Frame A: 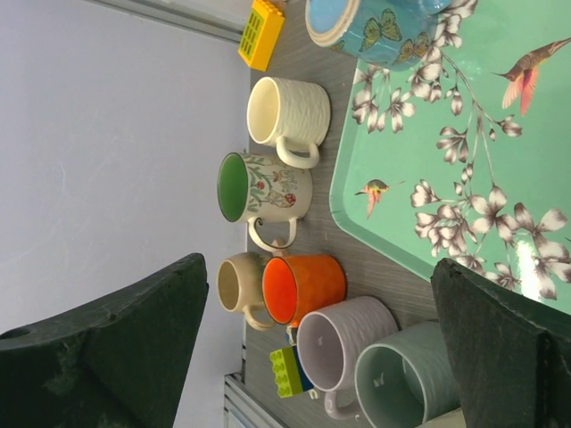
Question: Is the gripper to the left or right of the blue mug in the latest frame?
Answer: Left.

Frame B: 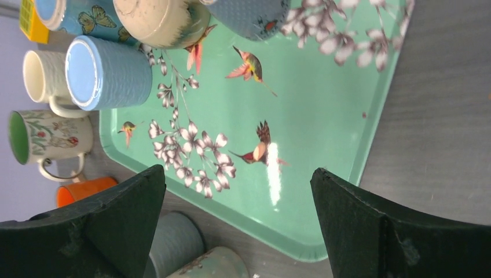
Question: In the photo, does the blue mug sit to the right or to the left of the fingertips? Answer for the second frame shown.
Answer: Left.

